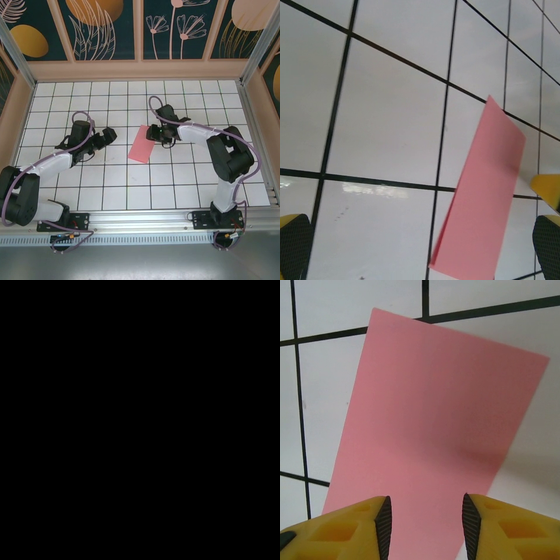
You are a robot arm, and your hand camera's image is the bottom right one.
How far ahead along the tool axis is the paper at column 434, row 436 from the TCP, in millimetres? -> 38 millimetres
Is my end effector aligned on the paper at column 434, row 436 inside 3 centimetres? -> yes
